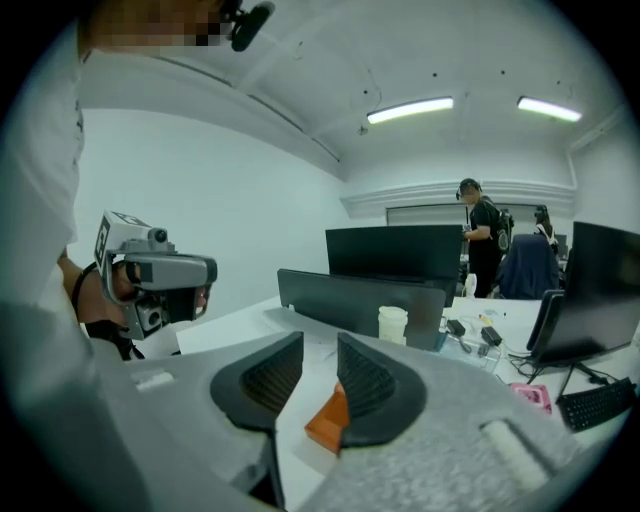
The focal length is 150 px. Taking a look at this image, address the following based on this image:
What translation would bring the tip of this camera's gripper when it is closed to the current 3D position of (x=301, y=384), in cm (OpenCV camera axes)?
(-5.3, 32.9, 26.5)

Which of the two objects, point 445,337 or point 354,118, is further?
point 354,118

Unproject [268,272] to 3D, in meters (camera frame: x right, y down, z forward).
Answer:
(-0.680, 0.202, 1.870)

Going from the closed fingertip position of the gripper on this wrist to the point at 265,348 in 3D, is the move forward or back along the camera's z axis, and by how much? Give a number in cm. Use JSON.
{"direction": "back", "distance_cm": 3.1}

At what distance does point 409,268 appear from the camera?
0.617 meters

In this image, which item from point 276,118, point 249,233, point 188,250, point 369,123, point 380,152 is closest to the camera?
point 188,250

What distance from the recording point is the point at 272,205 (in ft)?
6.361

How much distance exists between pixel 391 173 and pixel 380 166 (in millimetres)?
324

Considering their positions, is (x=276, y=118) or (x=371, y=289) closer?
(x=371, y=289)

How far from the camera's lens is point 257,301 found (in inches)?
68.00

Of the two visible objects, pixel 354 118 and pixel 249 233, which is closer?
pixel 249 233

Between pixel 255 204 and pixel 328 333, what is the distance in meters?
1.719

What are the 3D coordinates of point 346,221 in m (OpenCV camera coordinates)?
(0.605, -0.861, 3.611)

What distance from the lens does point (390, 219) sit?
135.01 inches

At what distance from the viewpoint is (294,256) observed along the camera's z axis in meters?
2.239

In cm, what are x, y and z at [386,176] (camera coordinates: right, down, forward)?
(143.8, -178.4, 298.4)

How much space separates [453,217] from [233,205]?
156.93 inches

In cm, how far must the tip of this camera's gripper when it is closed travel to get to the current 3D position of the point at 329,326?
62.2

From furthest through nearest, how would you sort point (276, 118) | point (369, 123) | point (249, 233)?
point (369, 123) → point (276, 118) → point (249, 233)

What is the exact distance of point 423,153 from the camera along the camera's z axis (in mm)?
2439

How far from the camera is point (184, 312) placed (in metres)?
0.143

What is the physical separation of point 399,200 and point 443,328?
334.1 centimetres

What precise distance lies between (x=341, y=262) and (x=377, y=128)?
3290 millimetres

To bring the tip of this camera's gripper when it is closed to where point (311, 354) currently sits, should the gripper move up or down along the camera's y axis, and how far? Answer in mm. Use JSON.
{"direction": "down", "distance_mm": 297}

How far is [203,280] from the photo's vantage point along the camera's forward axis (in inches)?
4.70

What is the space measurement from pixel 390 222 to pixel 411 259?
3228 mm

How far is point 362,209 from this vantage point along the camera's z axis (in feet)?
11.835
